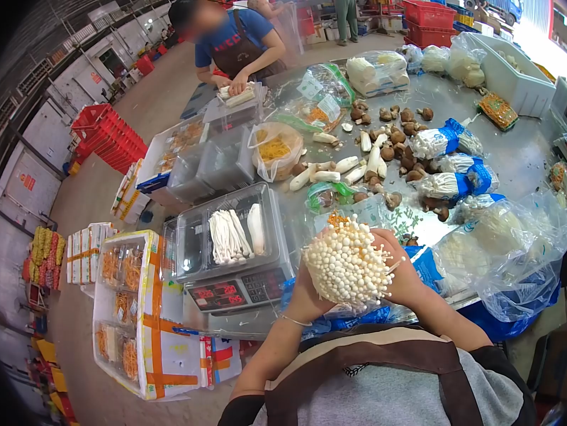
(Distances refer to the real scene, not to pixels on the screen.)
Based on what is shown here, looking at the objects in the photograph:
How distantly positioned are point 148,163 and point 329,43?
358.3 cm

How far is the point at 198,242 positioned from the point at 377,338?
51.0 cm

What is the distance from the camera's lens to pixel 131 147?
263.3cm

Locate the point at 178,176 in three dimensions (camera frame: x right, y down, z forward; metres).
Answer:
(-0.427, -0.146, 0.800)

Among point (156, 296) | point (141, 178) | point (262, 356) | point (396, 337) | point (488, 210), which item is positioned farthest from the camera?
point (141, 178)

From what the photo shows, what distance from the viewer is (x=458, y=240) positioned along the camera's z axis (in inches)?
16.25

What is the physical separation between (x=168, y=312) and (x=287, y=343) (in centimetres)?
52.1

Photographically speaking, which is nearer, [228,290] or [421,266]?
[421,266]

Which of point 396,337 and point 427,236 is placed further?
point 427,236

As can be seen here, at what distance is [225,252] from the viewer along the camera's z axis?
0.508 m

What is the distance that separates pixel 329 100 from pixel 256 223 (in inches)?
21.02

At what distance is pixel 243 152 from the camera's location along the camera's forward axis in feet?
2.234

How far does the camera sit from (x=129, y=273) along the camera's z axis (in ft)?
1.982

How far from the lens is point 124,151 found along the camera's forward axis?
8.155 ft

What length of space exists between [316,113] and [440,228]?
0.648 m

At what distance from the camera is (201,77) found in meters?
0.962

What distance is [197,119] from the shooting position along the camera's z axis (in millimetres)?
1181

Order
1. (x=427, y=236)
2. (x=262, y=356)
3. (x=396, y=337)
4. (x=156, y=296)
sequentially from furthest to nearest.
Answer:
(x=156, y=296) > (x=427, y=236) > (x=262, y=356) > (x=396, y=337)

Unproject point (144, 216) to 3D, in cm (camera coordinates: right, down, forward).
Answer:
(-160.6, 3.9, 214.3)

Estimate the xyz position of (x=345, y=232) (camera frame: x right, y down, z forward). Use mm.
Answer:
(71, 23, 246)

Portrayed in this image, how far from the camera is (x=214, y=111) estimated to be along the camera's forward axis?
0.949m

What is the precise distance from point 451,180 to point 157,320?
993 mm

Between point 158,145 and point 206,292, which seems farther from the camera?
point 158,145
